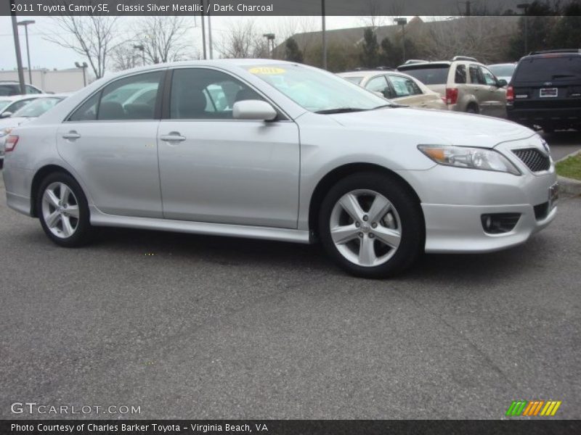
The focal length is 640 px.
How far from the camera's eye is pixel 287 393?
2.99 metres

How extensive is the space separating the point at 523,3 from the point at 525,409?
4158 cm

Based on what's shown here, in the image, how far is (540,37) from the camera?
126 feet

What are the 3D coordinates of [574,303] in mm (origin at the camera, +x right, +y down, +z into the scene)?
(1721, 522, 3906)

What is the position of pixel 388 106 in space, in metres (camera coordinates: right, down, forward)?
(0.83, -0.93, 5.41)

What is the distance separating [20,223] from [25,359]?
4.13 metres

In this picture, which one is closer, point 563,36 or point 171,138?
point 171,138

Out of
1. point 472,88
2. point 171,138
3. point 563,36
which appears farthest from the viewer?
point 563,36

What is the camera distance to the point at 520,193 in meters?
4.24

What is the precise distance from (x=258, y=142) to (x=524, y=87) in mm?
8549

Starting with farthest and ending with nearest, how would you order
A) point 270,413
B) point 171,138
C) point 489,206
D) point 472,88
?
point 472,88 → point 171,138 → point 489,206 → point 270,413

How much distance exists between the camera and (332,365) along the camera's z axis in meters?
3.25

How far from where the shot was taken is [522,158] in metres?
4.42

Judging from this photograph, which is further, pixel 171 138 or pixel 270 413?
pixel 171 138

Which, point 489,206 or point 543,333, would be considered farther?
point 489,206

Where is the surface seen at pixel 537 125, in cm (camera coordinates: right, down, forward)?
(455, -171, 1187)

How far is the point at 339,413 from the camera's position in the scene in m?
2.79

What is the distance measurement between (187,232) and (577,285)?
9.61 feet

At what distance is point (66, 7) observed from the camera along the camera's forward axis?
2320cm

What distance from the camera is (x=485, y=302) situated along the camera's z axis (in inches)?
158

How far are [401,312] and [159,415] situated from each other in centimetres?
166

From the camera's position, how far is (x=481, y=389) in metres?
2.93

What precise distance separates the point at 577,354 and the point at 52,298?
11.0 feet
